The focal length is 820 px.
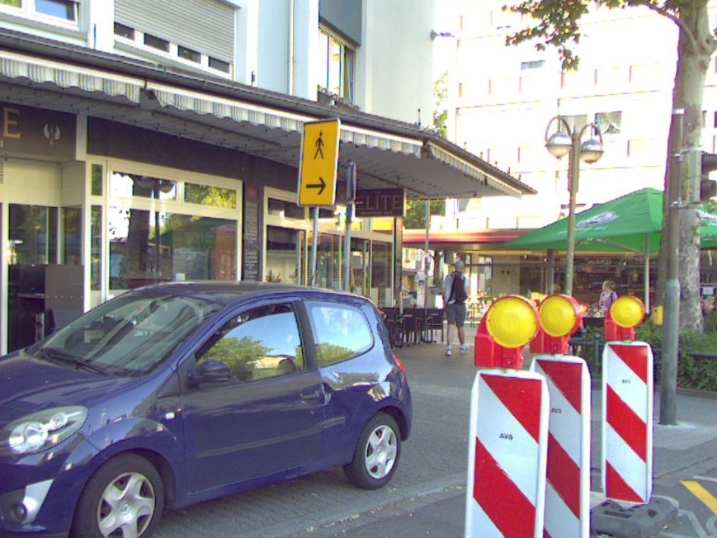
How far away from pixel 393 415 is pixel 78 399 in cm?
272

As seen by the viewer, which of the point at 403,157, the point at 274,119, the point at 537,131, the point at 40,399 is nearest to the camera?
the point at 40,399

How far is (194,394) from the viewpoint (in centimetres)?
477

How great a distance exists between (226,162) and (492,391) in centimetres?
557

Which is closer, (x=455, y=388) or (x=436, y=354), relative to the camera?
(x=455, y=388)

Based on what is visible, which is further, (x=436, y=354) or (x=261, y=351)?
(x=436, y=354)

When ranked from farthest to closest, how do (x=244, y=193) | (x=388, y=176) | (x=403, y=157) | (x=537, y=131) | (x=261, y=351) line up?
1. (x=537, y=131)
2. (x=388, y=176)
3. (x=403, y=157)
4. (x=244, y=193)
5. (x=261, y=351)

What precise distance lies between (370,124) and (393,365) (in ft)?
20.7

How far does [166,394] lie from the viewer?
15.0 feet

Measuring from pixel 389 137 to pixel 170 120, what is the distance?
3.22 metres

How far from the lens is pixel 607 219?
1611 centimetres

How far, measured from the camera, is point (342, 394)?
5845mm

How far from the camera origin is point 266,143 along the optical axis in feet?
44.4

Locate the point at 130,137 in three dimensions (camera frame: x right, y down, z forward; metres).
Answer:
(-3.23, -1.81, 11.33)

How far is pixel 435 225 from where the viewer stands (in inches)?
1359

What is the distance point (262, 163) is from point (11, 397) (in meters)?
10.5

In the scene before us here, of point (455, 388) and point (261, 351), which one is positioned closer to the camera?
point (261, 351)

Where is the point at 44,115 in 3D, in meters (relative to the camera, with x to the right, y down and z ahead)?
(-4.05, -1.93, 10.16)

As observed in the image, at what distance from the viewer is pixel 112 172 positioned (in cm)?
1102

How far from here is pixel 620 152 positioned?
112 feet

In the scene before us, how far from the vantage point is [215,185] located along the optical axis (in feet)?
45.1

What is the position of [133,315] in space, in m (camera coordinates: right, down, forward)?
(-1.48, 0.29, 5.23)

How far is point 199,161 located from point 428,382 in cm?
481
